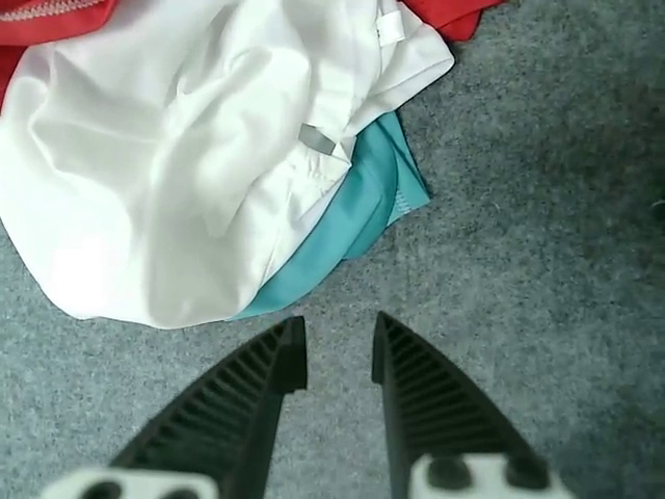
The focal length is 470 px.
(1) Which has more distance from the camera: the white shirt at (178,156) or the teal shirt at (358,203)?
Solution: teal shirt
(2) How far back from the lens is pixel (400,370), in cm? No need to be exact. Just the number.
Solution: 10
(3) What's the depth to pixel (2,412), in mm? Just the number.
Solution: 343
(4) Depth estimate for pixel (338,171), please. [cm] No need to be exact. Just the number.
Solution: 24
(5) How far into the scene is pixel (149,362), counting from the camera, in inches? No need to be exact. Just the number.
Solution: 12
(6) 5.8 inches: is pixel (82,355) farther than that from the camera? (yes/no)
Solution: yes
